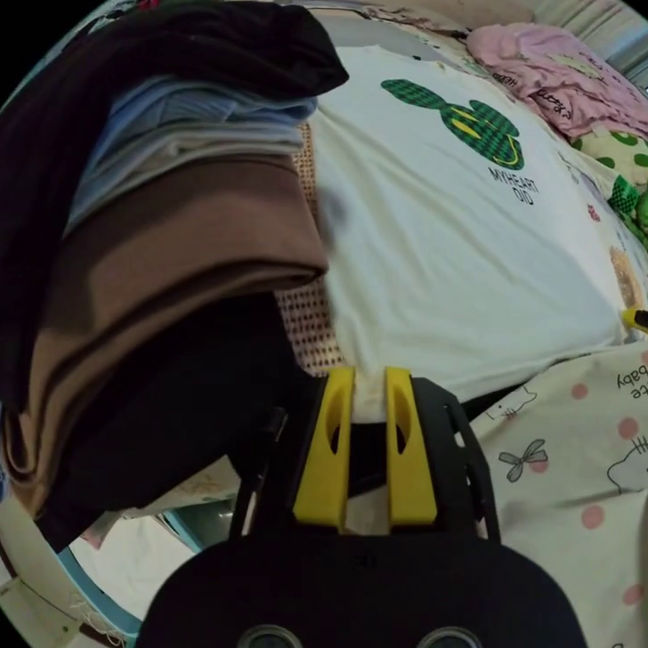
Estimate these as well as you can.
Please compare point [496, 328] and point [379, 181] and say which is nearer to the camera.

Point [496, 328].

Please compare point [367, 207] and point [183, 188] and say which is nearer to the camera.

Point [183, 188].

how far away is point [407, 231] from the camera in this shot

24.7 centimetres.

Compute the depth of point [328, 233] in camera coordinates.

24.2 centimetres.

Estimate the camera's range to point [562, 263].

26.2 centimetres.

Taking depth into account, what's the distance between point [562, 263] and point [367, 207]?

30.7 centimetres.

